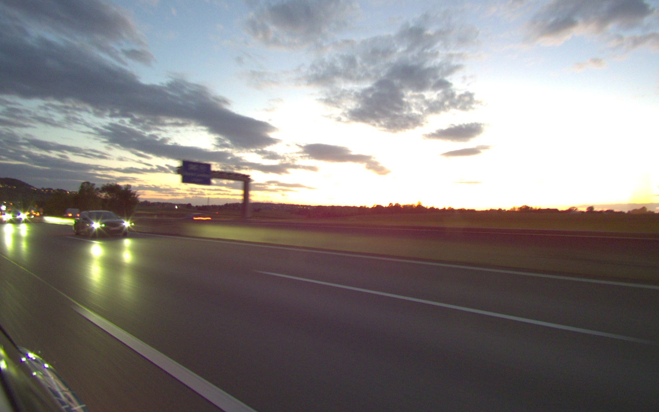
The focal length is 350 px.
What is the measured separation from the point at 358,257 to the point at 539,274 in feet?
15.3

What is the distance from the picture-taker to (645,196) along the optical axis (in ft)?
72.4

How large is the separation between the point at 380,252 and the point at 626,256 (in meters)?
5.89

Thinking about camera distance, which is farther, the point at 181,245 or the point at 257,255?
the point at 181,245

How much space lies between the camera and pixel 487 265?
876 cm

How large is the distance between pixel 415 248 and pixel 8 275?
10.3 meters

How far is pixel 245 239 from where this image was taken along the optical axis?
15.7 meters

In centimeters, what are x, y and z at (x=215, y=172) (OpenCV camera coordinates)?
(-1572, -451, 4766)

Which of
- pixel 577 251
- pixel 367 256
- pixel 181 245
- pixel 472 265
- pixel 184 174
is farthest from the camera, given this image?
pixel 184 174

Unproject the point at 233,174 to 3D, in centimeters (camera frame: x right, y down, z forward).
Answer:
(-1385, -437, 4985)

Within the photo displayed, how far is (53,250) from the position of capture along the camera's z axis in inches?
525

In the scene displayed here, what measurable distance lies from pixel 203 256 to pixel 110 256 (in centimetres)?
318

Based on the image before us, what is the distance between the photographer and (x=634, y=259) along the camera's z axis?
7.21 meters

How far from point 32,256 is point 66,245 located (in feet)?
12.4

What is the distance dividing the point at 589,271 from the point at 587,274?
16 cm

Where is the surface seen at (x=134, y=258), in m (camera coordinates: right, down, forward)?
(-6.06, 1.59, 10.73)

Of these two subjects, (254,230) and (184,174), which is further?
(184,174)

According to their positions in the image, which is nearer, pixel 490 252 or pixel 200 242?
pixel 490 252

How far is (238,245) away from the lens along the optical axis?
47.9 ft

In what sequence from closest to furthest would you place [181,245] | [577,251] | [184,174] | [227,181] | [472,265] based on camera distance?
1. [577,251]
2. [472,265]
3. [181,245]
4. [184,174]
5. [227,181]

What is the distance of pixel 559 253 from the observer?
8.02 metres

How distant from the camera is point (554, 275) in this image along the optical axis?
7397mm

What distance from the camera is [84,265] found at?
935cm
